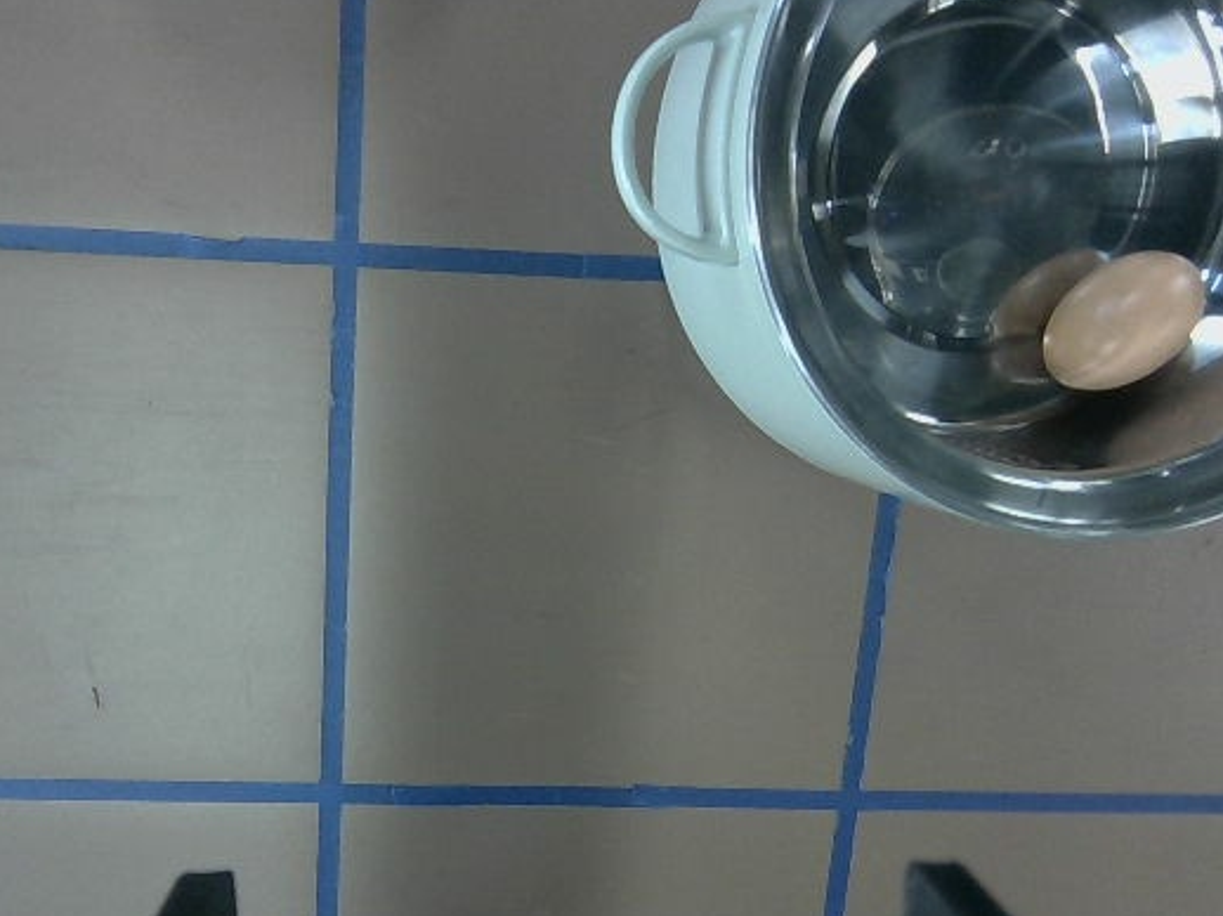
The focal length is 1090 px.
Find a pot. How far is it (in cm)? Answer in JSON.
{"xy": [912, 116], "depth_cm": 40.4}
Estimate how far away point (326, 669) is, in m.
0.48
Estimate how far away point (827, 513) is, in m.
0.48
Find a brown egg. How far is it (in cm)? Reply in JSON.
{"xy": [1117, 329], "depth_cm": 39.2}
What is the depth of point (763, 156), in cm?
32.4
